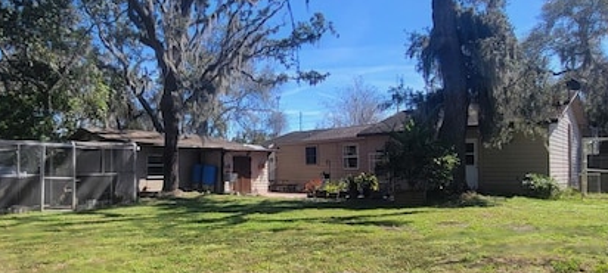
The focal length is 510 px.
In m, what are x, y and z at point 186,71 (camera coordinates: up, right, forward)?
(2.56, -4.64, 20.00)

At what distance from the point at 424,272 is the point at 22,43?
14.6 metres

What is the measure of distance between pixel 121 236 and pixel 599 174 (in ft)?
56.4

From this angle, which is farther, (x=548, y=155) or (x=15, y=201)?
(x=548, y=155)

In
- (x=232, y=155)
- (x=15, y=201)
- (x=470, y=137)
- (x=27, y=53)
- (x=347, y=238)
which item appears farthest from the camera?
(x=232, y=155)

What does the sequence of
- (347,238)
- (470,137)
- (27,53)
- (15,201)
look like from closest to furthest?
1. (347,238)
2. (15,201)
3. (27,53)
4. (470,137)

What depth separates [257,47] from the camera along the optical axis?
20289 millimetres

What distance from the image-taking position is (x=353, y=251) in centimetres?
682

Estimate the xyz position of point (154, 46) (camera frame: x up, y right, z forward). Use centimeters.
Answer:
(313, -523, 1756)

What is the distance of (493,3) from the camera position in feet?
49.9

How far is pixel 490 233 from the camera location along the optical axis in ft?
27.1

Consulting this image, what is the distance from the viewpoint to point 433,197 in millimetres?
14923

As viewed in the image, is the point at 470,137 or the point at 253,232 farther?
the point at 470,137

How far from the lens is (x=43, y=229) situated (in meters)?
9.42

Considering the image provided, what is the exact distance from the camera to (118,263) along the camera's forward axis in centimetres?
599

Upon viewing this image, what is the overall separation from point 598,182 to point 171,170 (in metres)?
14.7

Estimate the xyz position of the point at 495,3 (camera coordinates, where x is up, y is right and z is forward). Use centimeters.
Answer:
(368, 525, 1518)

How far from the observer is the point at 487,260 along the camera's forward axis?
19.9ft

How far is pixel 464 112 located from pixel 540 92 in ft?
6.88

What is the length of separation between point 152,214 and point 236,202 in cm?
403

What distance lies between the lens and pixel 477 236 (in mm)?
7948

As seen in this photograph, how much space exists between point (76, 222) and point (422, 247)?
24.7 ft

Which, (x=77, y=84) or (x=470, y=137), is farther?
(x=470, y=137)
